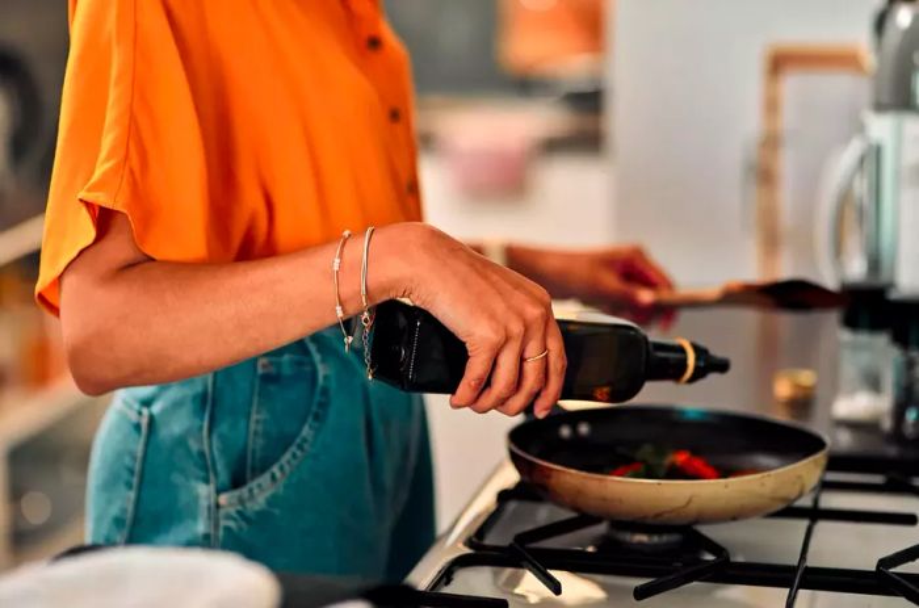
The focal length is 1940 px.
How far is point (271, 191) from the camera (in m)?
1.656
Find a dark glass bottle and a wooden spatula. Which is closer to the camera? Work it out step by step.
Dark glass bottle: at (586, 351), depth ≈ 145.9 cm
Wooden spatula: at (756, 296), depth ≈ 188.8 cm
Compare the depths: 145.9 < 188.8
Closer: dark glass bottle
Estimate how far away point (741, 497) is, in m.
1.456
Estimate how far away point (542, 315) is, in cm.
141.1
